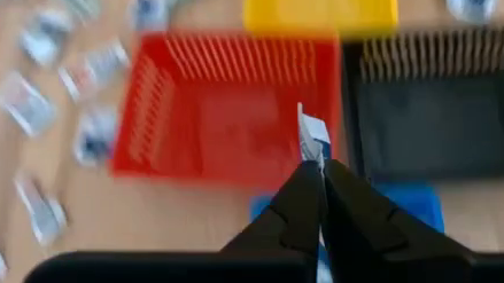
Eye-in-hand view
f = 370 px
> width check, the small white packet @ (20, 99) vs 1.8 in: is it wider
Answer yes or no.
no
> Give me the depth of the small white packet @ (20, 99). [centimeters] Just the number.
33.7
